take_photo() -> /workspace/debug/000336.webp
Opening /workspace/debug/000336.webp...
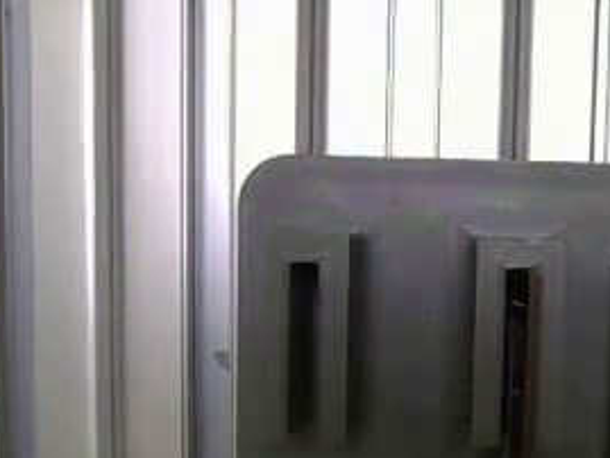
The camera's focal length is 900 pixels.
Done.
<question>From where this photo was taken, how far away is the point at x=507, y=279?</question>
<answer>6 inches</answer>
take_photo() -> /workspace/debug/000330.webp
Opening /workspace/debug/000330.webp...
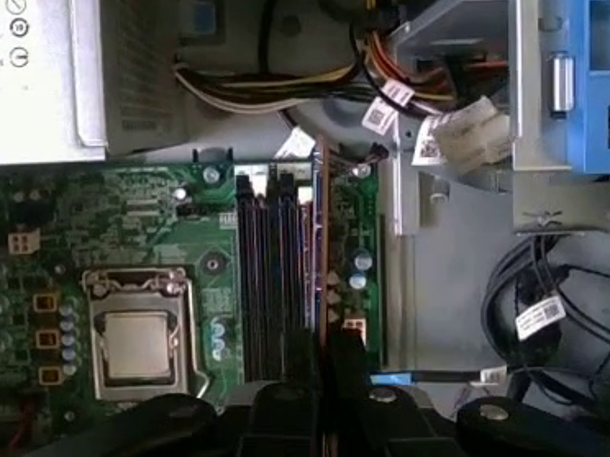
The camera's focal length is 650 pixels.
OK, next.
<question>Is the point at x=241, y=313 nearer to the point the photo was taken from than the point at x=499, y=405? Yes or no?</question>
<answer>No</answer>
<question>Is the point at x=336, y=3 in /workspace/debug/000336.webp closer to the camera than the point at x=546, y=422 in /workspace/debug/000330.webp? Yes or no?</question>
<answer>No</answer>
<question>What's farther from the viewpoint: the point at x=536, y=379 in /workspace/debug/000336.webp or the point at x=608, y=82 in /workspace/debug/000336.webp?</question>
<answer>The point at x=608, y=82 in /workspace/debug/000336.webp</answer>
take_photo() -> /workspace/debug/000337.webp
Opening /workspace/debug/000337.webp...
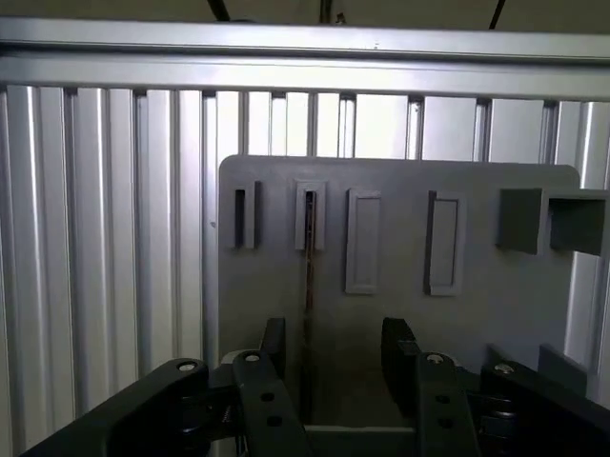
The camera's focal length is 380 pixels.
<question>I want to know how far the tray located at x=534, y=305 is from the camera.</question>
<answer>9 inches</answer>
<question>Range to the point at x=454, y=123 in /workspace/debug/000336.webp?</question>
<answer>7 inches</answer>
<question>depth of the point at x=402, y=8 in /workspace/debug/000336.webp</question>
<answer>7 inches</answer>
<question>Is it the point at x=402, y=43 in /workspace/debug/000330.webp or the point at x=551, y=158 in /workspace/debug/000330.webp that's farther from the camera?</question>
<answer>The point at x=402, y=43 in /workspace/debug/000330.webp</answer>
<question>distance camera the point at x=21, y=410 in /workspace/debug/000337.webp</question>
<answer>9 inches</answer>
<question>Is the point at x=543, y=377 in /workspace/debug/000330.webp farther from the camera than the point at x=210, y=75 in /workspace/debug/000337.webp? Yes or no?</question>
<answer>Yes</answer>
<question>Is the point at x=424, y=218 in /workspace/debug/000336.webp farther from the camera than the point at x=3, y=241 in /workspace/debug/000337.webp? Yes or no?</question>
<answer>No</answer>
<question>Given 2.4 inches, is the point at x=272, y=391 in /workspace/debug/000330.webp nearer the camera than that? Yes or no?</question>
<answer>No</answer>
